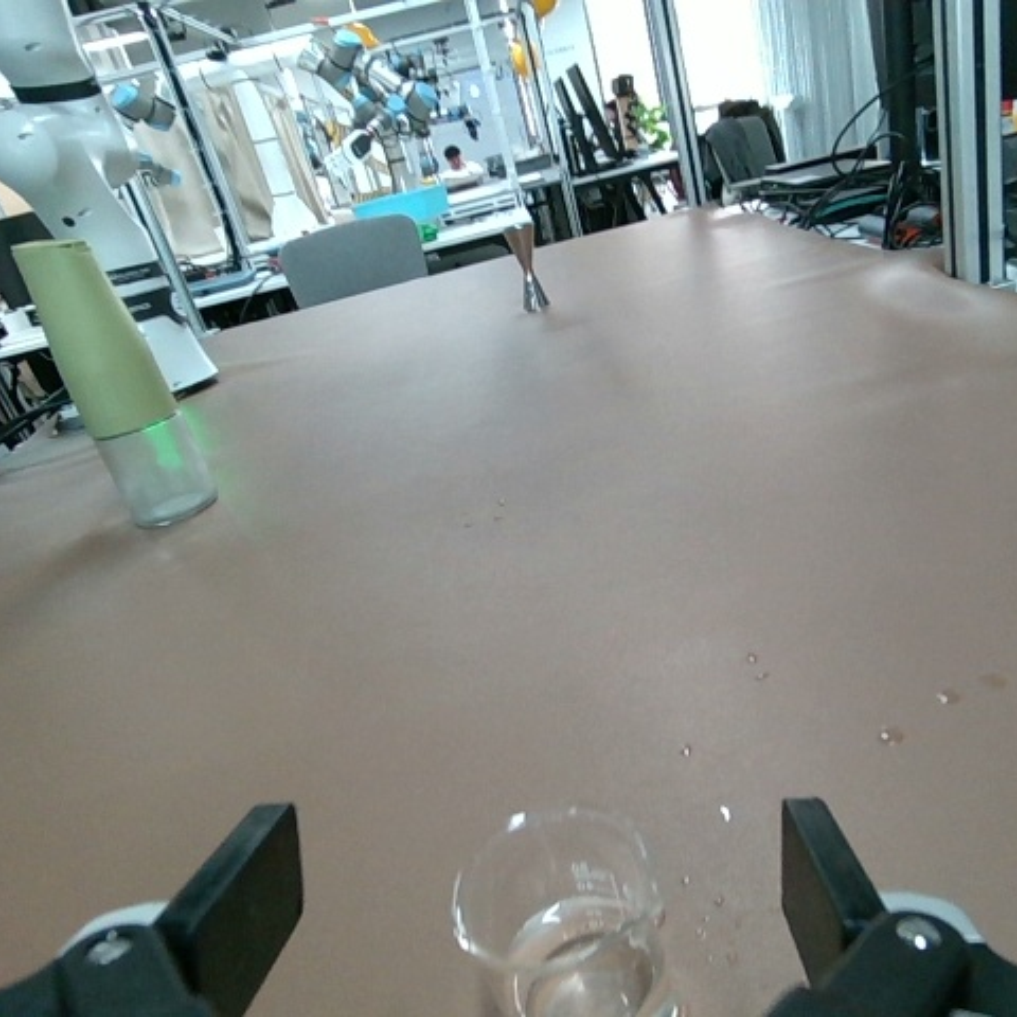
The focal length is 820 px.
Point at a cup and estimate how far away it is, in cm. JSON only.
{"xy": [558, 905], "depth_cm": 26.4}
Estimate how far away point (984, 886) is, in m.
0.237
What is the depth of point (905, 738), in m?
0.295
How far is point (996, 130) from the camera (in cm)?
71.3
